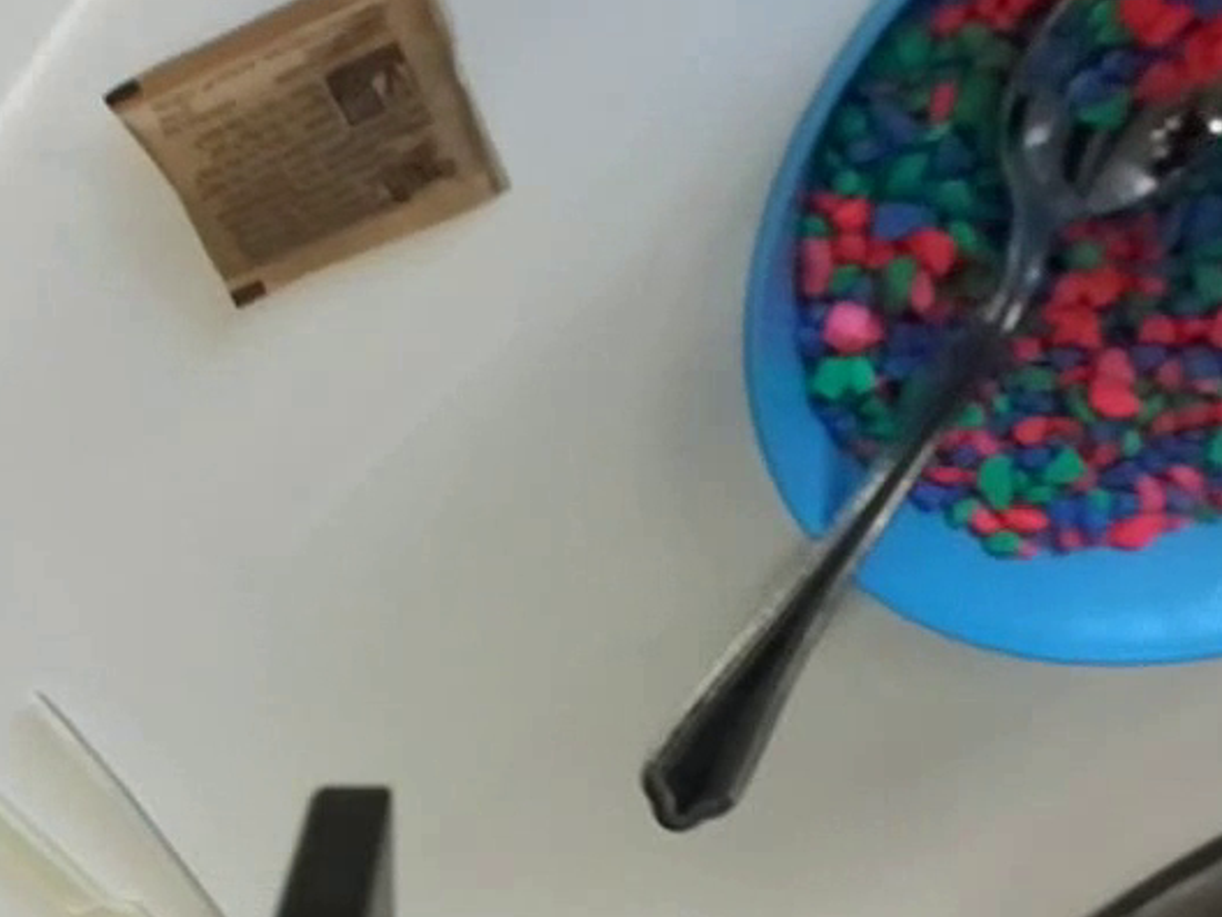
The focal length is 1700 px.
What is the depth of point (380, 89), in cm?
30.5
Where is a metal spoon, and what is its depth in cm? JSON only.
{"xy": [1084, 172], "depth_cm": 28.2}
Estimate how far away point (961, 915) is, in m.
0.511
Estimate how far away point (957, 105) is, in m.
0.278
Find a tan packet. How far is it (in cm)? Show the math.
Location: (302, 121)
Edges: (182, 200), (457, 68)
Apparent span = sqrt((457 - 182)^2 + (200 - 68)^2) = 305 px
True span ≈ 5.6 cm
Distance from the camera = focal length * true span / apparent span = 1700 * 5.6 / 305 = 31.2 cm
